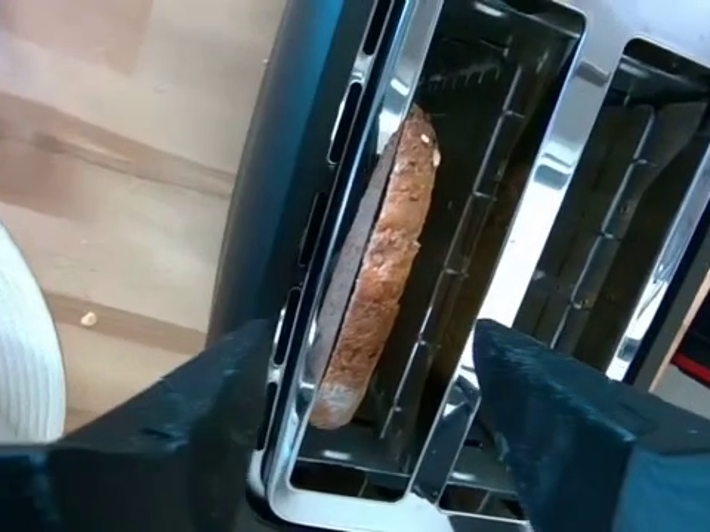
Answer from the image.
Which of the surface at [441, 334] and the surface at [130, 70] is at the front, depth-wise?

I'd say the surface at [441, 334].

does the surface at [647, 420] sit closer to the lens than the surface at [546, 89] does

yep

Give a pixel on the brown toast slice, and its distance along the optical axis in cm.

[380, 266], 10.5 cm

